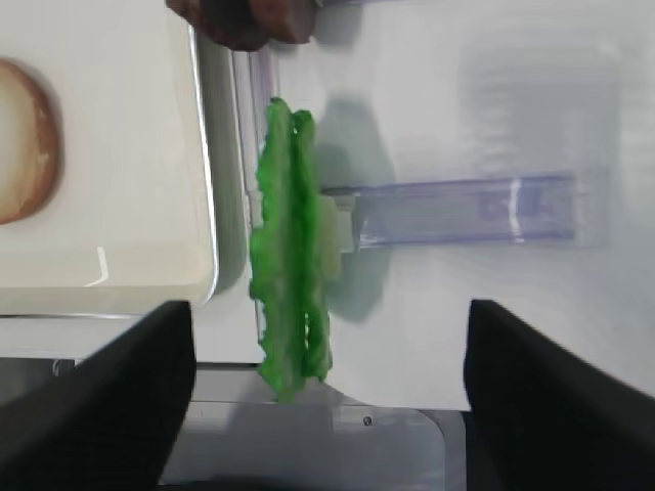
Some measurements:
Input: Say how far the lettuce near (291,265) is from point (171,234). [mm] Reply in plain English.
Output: The distance separating the lettuce near (291,265) and point (171,234) is roughly 147 mm.
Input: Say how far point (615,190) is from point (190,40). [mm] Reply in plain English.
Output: The distance separating point (615,190) and point (190,40) is roughly 229 mm.
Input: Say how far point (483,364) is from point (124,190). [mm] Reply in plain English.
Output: The distance separating point (483,364) and point (124,190) is roughly 244 mm.
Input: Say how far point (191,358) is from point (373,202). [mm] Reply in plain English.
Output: The distance separating point (191,358) and point (373,202) is roughly 169 mm.
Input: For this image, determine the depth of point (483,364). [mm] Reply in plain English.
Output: In this image, the depth of point (483,364) is roughly 109 mm.
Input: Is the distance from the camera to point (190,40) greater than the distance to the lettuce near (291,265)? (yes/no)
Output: yes
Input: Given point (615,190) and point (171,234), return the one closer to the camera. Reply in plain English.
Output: Out of point (615,190) and point (171,234), closest to the camera is point (615,190).
